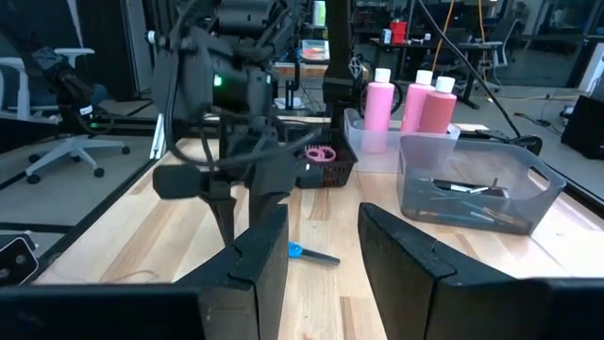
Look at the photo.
The left/right displacement of the blue scissors at (296,251) relative to the tool tip is 1.5 cm left.
The fingertips would come level with the blue scissors at (296,251) after a forward move of 21.3 cm.
Ignoring sideways offset, the black basket at (326,175) is ahead of the fingertips along the gripper's axis by 36.4 cm.
